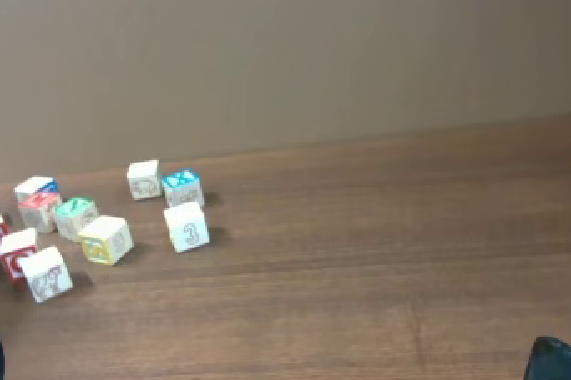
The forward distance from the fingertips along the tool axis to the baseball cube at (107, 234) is 32.3 centimetres.
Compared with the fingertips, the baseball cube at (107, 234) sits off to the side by 13.5 centimetres to the left.
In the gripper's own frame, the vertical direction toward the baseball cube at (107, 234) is down.
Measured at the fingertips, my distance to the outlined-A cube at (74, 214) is 44.4 centimetres.
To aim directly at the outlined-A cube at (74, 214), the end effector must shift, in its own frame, down.
